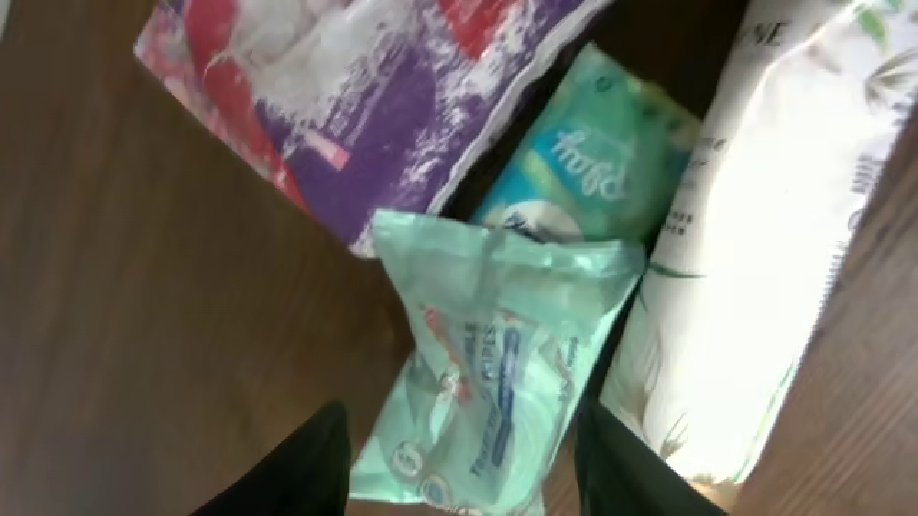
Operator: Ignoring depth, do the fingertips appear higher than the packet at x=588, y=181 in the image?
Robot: No.
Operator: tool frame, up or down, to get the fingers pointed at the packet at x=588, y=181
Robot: Up.
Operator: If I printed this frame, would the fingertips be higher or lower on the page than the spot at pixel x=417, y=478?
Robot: Higher.
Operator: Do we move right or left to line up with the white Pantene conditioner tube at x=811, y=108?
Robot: Right.
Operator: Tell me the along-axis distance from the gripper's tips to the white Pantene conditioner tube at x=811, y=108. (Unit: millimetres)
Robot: 54 mm.
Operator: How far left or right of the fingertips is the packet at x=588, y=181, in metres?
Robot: 0.041 m to the right.
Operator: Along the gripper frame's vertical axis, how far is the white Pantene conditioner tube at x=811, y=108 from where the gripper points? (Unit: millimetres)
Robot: 56 mm up.
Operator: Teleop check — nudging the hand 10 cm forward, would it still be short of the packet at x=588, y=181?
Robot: No.
